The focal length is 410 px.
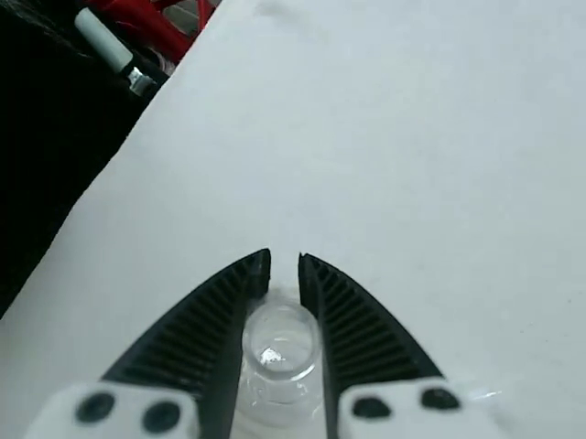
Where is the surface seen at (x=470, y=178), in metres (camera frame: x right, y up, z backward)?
(0.103, 0.025, -0.257)

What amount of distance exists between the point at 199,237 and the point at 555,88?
0.27 m

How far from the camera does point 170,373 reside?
85 millimetres

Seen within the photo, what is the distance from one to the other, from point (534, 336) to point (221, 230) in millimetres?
223

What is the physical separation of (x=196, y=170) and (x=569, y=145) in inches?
10.58

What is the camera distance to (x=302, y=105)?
32.1 cm

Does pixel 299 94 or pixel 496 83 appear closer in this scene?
pixel 496 83

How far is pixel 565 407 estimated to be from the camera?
21.3 centimetres

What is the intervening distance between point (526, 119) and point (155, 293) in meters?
0.30

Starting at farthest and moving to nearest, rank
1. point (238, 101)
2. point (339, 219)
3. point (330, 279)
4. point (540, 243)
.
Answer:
point (238, 101), point (339, 219), point (540, 243), point (330, 279)

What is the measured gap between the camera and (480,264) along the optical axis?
9.64 inches

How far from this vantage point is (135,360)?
0.290ft

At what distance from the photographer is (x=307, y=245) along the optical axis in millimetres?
292

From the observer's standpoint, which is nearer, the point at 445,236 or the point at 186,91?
the point at 445,236

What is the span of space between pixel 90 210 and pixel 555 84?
1.275 feet

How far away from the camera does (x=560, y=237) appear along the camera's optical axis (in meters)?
0.23

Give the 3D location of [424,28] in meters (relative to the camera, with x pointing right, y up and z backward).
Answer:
(0.085, 0.135, -0.292)

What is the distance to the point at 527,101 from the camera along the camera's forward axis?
25.3cm

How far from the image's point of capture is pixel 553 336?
0.22 m

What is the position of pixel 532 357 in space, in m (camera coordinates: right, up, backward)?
(0.124, -0.074, -0.224)

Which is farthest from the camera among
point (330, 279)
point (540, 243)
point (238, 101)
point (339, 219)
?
point (238, 101)

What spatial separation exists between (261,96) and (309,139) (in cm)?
6.3

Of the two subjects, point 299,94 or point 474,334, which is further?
point 299,94
